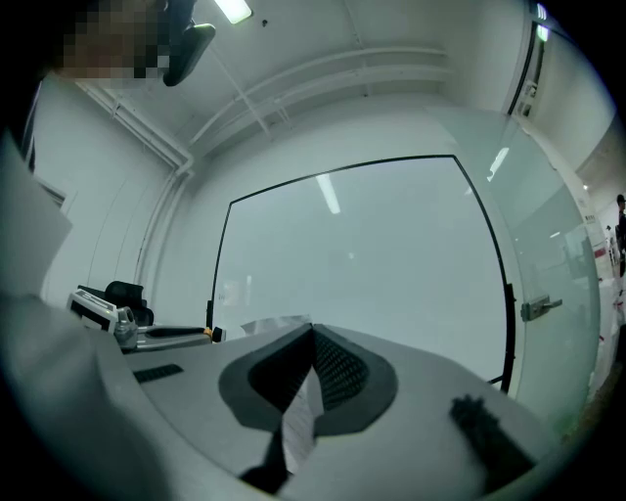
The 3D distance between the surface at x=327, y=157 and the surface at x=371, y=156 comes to 0.36m.
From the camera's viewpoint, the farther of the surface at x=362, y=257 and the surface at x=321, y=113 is the surface at x=321, y=113.
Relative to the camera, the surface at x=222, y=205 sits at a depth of 1.41m.
